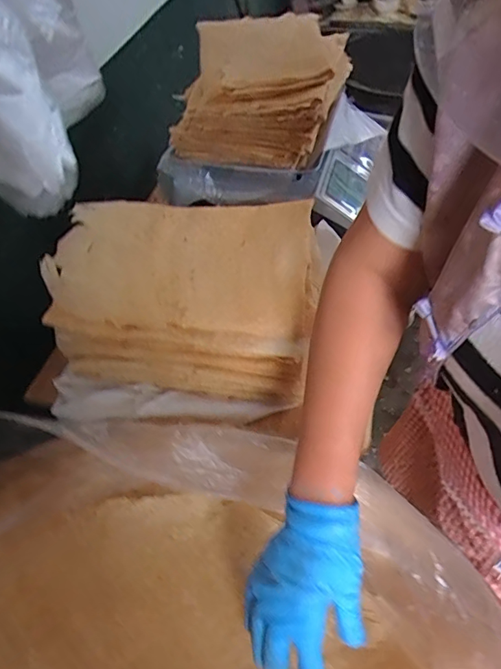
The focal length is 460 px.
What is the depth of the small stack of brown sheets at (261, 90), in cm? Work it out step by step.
Endpoints: (186, 91), (341, 90)
Actual size ≈ 24.2 cm
Size in the image = √((341 − 186)² + (91 − 90)²) = 155 px
Distance = focal length × actual size / size in the image = 460 × 24.2 / 155 = 71.8 cm
